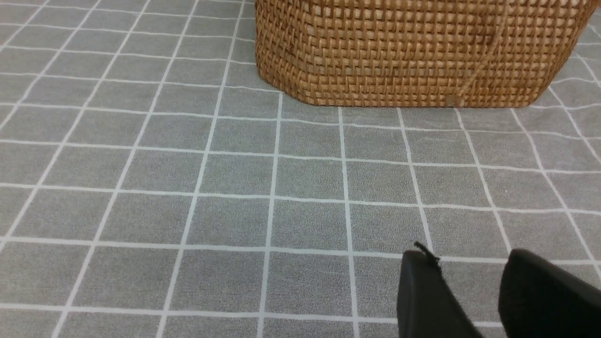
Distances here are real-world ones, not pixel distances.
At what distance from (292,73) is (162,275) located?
0.602 feet

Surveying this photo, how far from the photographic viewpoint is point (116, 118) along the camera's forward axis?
1.035 ft

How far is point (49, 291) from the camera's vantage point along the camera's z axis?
21.4 centimetres

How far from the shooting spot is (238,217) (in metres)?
0.257

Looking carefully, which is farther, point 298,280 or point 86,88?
point 86,88

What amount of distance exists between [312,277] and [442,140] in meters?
0.163

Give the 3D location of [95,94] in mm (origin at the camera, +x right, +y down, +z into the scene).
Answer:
(-161, -63, 334)

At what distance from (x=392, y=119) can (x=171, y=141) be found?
171 mm

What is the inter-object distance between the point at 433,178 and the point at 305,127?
0.331ft

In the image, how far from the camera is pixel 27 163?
0.276 meters

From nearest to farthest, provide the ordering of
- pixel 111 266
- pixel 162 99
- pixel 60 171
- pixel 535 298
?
pixel 535 298, pixel 111 266, pixel 60 171, pixel 162 99

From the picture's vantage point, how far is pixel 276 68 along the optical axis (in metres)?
0.343

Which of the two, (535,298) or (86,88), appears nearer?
(535,298)

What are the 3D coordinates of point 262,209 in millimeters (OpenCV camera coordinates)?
(-24, 22, 263)

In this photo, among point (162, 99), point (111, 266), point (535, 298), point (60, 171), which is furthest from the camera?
point (162, 99)

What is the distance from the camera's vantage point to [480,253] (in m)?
0.253

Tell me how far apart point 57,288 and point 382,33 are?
0.257 m

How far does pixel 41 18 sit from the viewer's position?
0.415 m

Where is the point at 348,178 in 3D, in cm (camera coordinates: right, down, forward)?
(3.2, 0.3, 28.9)

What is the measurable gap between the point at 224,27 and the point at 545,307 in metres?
0.401

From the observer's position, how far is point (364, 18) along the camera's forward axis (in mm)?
297

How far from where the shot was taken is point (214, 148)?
300mm

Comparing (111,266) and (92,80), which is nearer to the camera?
(111,266)
